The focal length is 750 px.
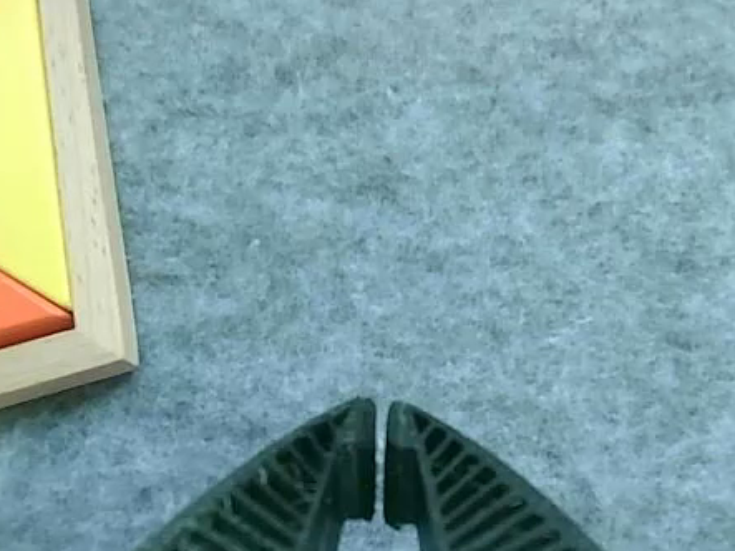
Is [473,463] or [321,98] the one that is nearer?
[473,463]

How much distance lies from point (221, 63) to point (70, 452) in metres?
0.098

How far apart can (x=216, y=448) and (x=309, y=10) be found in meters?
0.111

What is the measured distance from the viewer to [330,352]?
0.530 ft

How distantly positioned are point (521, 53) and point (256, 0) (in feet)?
0.229

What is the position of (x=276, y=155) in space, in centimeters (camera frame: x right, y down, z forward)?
(-2.2, -2.9, 18.0)

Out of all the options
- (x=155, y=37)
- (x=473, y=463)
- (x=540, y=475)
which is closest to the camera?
(x=473, y=463)

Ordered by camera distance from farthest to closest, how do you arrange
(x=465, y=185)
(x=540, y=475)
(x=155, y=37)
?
(x=155, y=37) > (x=465, y=185) > (x=540, y=475)

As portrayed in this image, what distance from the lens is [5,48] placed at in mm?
189

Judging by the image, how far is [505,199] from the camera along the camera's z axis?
168 mm

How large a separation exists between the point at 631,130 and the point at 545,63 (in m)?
0.027

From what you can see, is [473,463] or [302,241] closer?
[473,463]

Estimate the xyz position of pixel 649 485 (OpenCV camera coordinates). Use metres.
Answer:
(0.056, 0.041, 0.144)

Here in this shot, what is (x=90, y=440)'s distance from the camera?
16.3 cm

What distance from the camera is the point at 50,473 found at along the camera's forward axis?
6.36 inches

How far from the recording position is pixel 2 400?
16.1cm

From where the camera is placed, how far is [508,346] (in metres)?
0.157

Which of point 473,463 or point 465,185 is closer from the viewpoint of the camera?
point 473,463

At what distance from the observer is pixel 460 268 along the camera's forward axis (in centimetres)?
16.4

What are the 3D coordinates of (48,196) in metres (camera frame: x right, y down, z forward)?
(-0.071, -0.018, 0.173)

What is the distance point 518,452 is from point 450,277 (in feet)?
0.131

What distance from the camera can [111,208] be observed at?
0.577 ft

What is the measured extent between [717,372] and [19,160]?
160 mm
